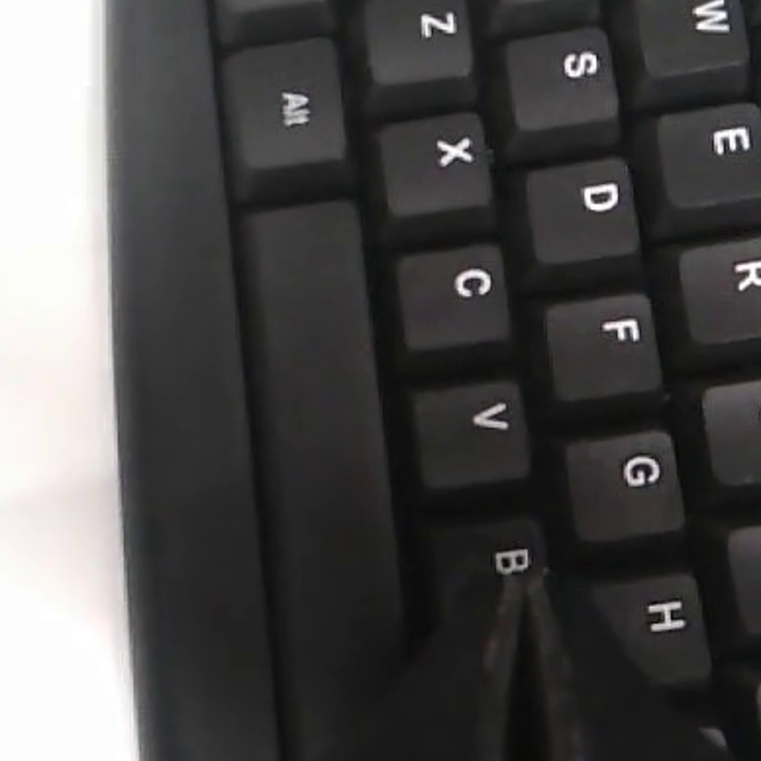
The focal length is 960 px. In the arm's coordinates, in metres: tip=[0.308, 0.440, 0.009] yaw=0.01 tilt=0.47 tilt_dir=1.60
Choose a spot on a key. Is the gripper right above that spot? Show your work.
Key: pixel (283, 91)
Where the gripper would land: (523, 693)
Offset right in the picture ≈ -0.035 m
Offset up in the picture ≈ 0.080 m
Picture right, in the arm's axes = (cos(yaw), sin(yaw)) = (cos(0.01), sin(0.01)) = (1.000, 0.010)
Picture up, in the arm's axes = (-sin(yaw), cos(yaw)) = (-0.010, 1.000)
Move = offset right × picture right + offset up × picture up = -0.035 × (1.000, 0.010) + 0.080 × (-0.010, 1.000) = (-0.036, 0.080) m
Target = tip + move = (0.308, 0.440) + (-0.036, 0.080) = (0.272, 0.520) m
Length of the move = √((-0.036)² + 0.080²) = 0.088 m
Lined up (within 0.02 m)? 0.088 ≥ 0.02, so no
